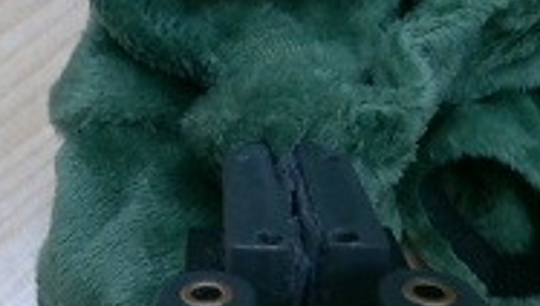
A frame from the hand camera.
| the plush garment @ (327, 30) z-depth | 13.8 cm |
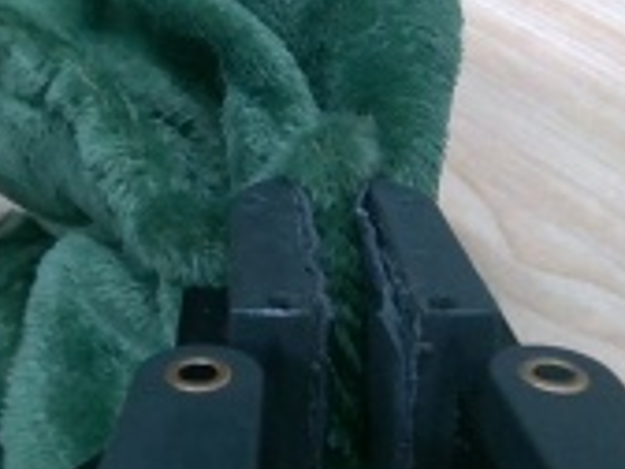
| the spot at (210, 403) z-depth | 6.6 cm |
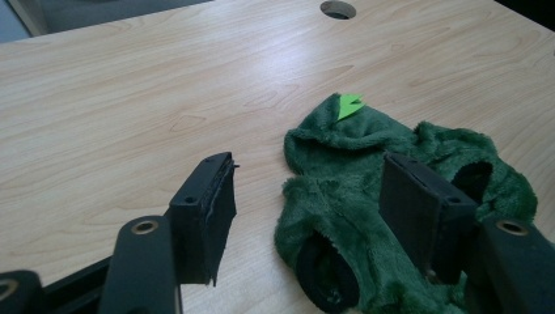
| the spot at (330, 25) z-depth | 35.6 cm |
